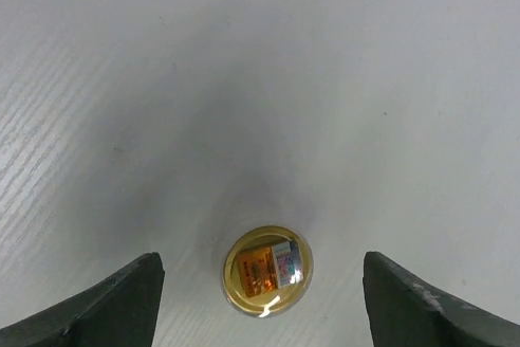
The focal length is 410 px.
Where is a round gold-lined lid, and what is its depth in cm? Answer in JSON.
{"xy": [268, 262], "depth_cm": 16.0}
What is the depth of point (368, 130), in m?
0.185
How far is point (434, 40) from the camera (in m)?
0.190
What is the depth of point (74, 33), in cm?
14.0
